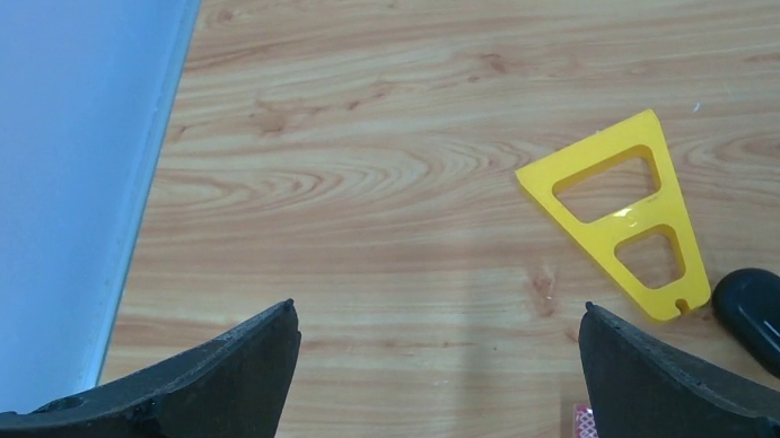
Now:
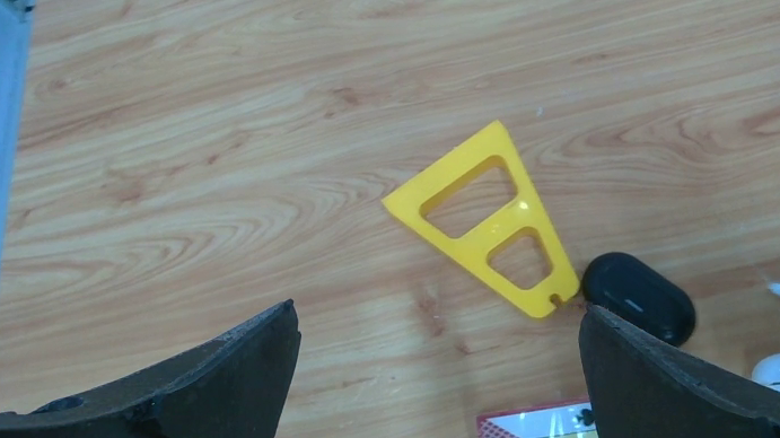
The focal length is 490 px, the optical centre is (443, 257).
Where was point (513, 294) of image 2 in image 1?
[636, 290]
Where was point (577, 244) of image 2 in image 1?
[715, 253]
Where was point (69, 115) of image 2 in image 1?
[231, 45]
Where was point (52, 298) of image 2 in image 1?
[193, 209]
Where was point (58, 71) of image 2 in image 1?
[228, 3]
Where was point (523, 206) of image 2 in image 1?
[663, 202]
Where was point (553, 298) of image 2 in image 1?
[679, 303]
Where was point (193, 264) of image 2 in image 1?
[321, 202]
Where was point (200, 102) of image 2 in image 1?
[350, 48]
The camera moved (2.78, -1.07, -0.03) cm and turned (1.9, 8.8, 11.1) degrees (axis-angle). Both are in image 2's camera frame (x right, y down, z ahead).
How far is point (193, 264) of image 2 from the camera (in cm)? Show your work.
Same point in image 1: (321, 202)
Lens distortion: small
Corrected for the turn = (321, 202) rotated by (-1.9, -8.8, -11.1) degrees = (231, 249)
Disparity in x = 231 - 193 = 38 px
Pixels from centre = 231 - 443 = -212 px
Depth = (focal length × move right - pixels from centre × move ahead) / disparity = (490 × 2.78 - (-212) × (-0.03)) / 38 = (1362.2 - 6.36) / 38 = 1355.84 / 38 = 35.7 cm
